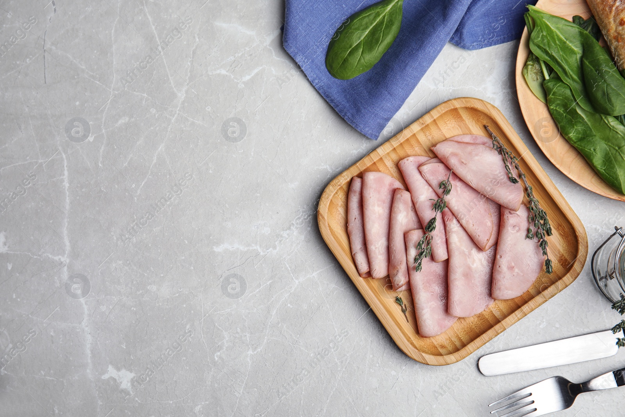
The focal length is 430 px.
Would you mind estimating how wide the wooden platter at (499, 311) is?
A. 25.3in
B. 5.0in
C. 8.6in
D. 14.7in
C

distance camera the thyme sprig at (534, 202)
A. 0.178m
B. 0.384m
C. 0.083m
B

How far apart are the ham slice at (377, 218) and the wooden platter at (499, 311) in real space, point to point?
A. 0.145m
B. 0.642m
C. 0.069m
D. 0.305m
A

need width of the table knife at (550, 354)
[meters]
0.022m.

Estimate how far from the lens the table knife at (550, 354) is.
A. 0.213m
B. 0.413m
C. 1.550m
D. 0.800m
B

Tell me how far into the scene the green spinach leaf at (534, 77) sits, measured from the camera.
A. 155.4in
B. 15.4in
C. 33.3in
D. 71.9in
B

